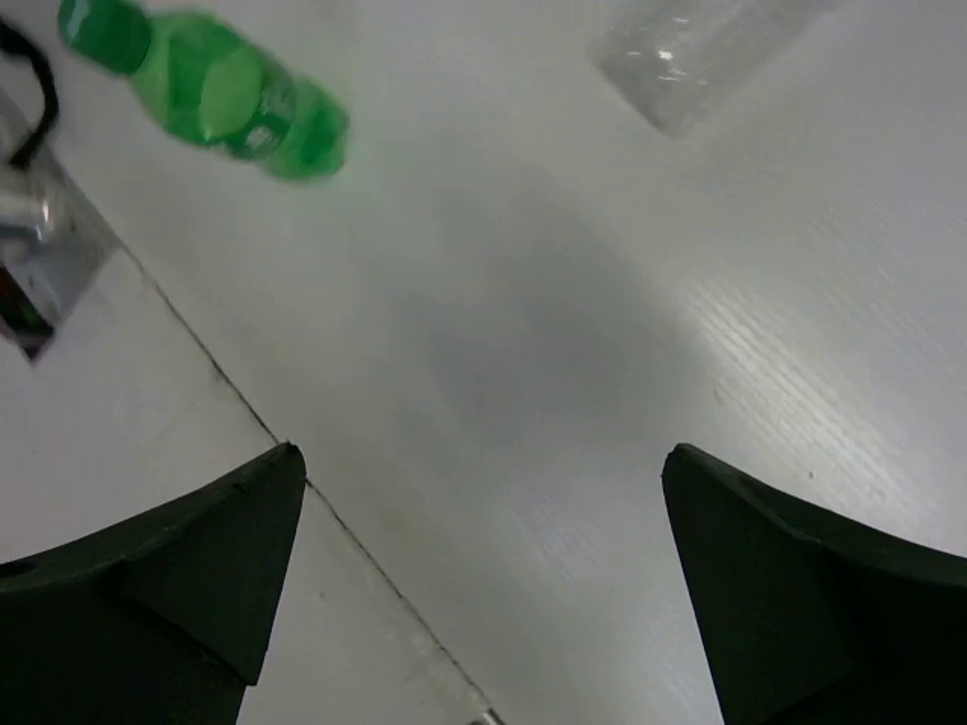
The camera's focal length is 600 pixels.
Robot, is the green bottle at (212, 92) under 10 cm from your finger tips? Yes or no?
no
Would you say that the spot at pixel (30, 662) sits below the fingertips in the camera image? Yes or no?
yes
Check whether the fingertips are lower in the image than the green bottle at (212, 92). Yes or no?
yes
